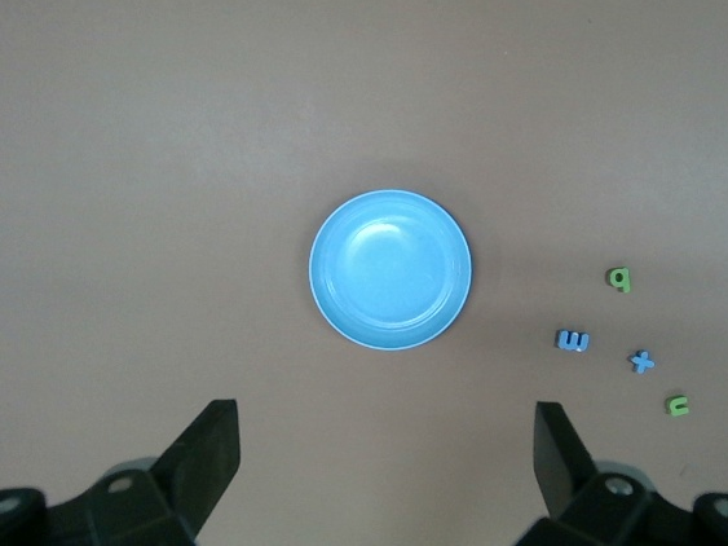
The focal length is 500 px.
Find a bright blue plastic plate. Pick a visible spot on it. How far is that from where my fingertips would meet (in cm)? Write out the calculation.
Where the fingertips would meet: pixel (386, 430), depth ≈ 16.4 cm
Bright blue plastic plate: pixel (389, 254), depth ≈ 63.5 cm
Ahead = object depth − fingertip depth = 63.5 − 16.4 = 47.1 cm
Right of the fingertips ≈ -2.5 cm
Down from the fingertips ≈ -4.6 cm
Distance = √(ahead² + right² + down²) = √(47.1² + (-2.5)² + (-4.6)²) = 47.4 cm
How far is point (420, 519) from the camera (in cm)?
67.1
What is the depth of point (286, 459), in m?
0.661
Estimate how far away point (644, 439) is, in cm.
66.6
